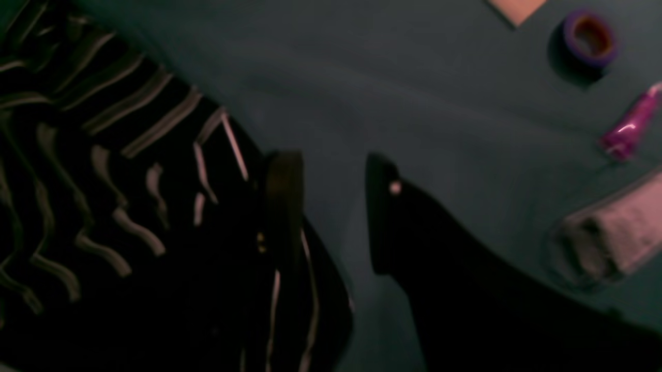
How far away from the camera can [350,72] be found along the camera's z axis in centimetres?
21.9

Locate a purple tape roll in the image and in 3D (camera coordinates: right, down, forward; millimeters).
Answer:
[589,39], at (211, -120, 228)

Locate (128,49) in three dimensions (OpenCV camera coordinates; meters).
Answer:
(-0.154, -0.104, 0.213)

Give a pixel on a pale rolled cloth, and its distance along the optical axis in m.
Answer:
(616, 235), 0.191 m

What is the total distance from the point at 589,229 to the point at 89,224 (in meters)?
0.342

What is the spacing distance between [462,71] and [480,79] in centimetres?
1.6

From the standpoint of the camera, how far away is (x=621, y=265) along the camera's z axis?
0.620 ft

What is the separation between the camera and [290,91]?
0.704ft

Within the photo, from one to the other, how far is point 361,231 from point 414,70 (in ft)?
0.435

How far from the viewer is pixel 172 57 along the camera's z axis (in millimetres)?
214

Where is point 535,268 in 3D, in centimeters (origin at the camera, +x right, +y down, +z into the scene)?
(14.9, 6.0, 20.6)

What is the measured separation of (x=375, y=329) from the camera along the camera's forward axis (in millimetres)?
195

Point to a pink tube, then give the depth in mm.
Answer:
(631,126), 219 mm

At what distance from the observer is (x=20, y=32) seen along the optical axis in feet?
0.678

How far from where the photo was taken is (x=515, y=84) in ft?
0.739

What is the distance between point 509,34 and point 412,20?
81 millimetres

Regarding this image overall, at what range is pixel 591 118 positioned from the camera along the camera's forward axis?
0.224 metres
